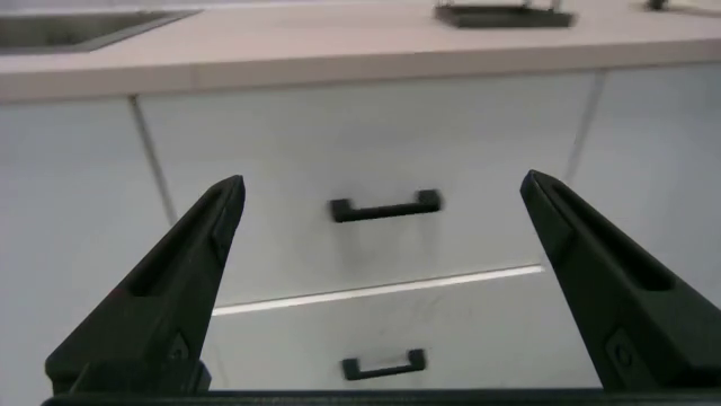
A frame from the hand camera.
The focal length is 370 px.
> What's the distance to the spot at [367, 326] from the camera position? I need it in inches.
16.6
> Range to the spot at [25, 327]? I need it in inches.
14.1
> Who's farther from the camera here, the spot at [412, 298] or the spot at [128, 314]?
spot at [412, 298]
